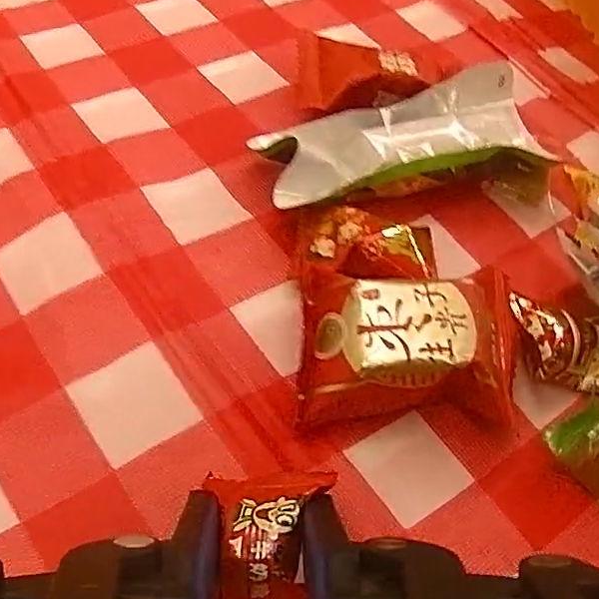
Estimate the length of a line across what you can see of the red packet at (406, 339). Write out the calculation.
True span ≈ 3.4 cm
Edges: (406, 281), (407, 409)
Span in the image = √((407 − 406)² + (409 − 281)²) = 128 px
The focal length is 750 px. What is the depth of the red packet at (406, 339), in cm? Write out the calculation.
Depth = focal length × true span ÷ span in the image = 750 × 3.4 ÷ 128 = 19.9 cm
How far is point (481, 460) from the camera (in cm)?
20.3
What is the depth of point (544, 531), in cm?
19.2
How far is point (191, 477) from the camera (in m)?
0.19
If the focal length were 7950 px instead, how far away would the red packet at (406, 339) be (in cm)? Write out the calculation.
Depth = focal length × true span ÷ span in the image = 7950 × 3.4 ÷ 128 = 211.2 cm
